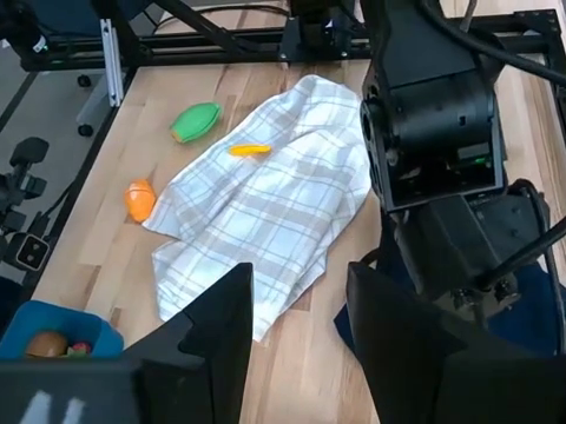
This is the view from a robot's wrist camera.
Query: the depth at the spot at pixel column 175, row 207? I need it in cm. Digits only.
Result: 56.6
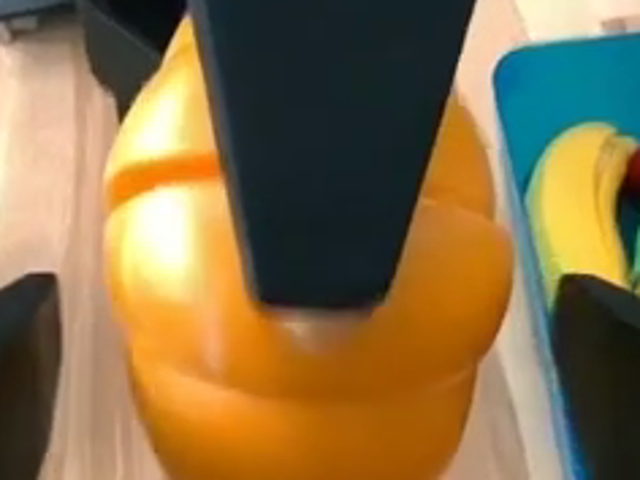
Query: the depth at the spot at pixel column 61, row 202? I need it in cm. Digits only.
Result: 42.5
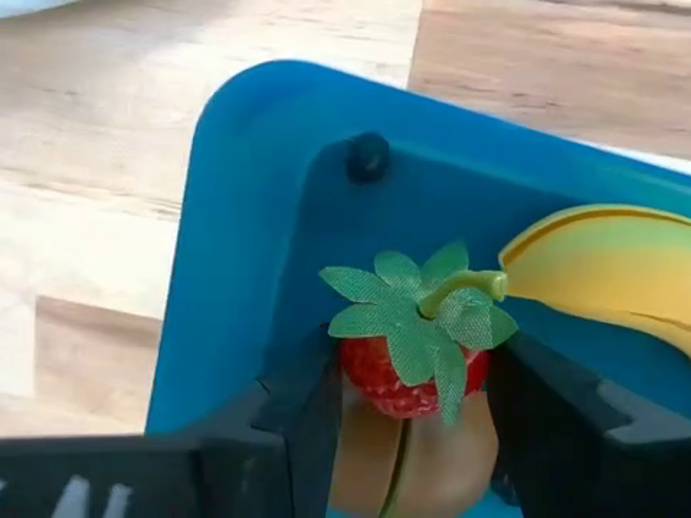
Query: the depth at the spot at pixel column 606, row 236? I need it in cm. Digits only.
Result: 12.0
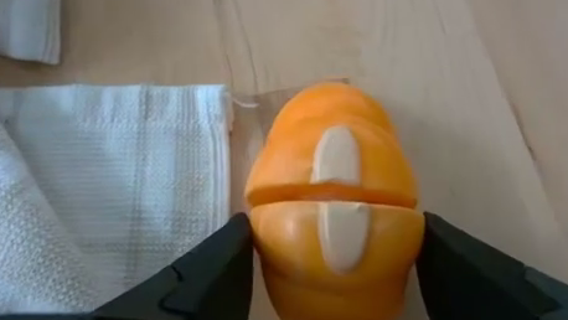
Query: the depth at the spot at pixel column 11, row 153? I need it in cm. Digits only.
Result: 10.7
